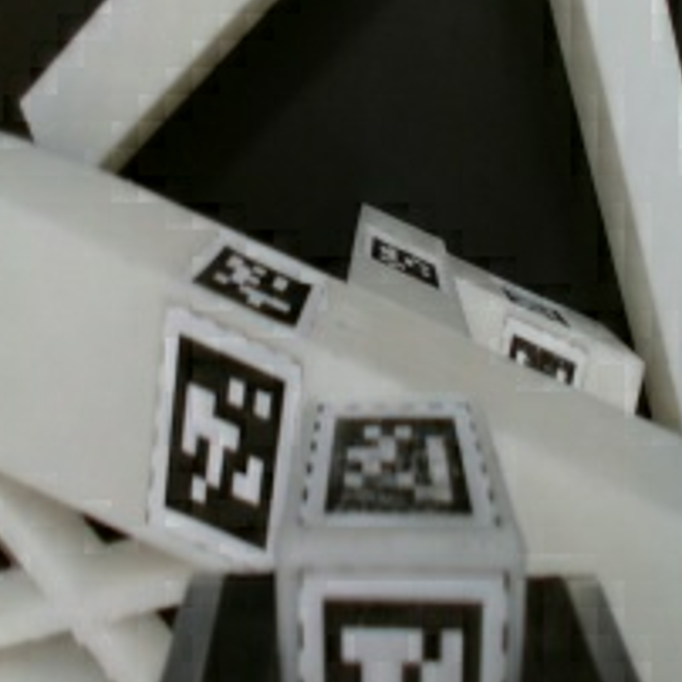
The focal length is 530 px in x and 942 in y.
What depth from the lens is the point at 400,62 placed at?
18.1 centimetres

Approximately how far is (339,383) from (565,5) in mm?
116

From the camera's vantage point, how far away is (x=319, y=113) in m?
0.185

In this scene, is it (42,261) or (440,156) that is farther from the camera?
(440,156)

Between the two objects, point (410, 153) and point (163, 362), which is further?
point (410, 153)

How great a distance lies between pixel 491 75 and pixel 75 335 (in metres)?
0.135

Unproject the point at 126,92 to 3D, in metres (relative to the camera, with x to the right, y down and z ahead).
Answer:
(-0.063, -0.041, 0.160)

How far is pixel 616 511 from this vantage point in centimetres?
10.6

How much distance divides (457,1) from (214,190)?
9.2 cm

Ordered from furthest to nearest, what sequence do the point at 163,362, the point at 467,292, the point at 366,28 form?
the point at 366,28 > the point at 467,292 > the point at 163,362

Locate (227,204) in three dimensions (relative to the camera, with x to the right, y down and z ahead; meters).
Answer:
(-0.041, -0.028, 0.193)

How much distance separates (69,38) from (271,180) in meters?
0.075

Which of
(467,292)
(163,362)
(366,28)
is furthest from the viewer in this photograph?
(366,28)

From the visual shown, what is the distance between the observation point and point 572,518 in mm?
107

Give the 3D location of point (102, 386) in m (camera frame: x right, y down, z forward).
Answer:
(-0.047, 0.005, 0.108)

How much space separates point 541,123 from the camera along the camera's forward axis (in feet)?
0.592

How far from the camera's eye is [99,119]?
161 millimetres

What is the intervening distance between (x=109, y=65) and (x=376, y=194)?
0.087 metres

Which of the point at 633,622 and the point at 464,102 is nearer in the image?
the point at 633,622

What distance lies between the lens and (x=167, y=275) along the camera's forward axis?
104mm

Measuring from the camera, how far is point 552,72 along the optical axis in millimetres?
178

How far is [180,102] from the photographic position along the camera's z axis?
17.3cm
